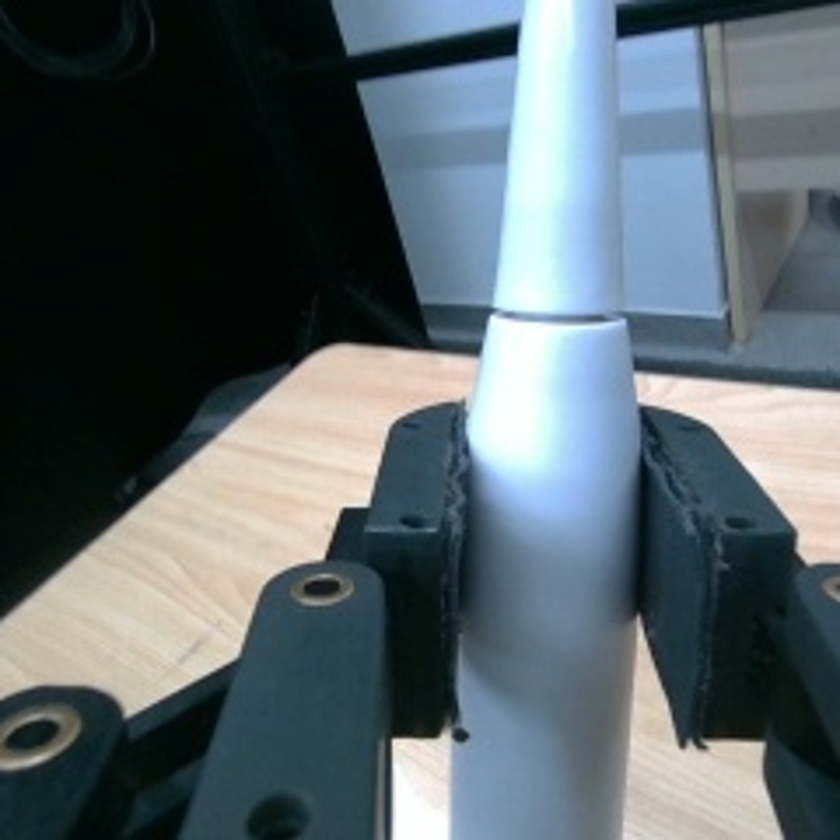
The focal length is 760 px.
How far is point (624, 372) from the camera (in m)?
0.091
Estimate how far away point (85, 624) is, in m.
0.431
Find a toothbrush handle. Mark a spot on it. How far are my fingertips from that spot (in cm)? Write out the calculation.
Where the fingertips would meet: pixel (541, 463), depth ≈ 11.2 cm
Toothbrush handle: pixel (547, 509), depth ≈ 8.8 cm
Ahead = object depth - fingertip depth = 8.8 - 11.2 = -2.4 cm
Right of the fingertips ≈ -0.1 cm
Down from the fingertips ≈ 0.4 cm
Straight-line distance = √(ahead² + right² + down²) = √((-2.4)² + (-0.1)² + 0.4²) = 2.4 cm
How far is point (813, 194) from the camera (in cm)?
191.6
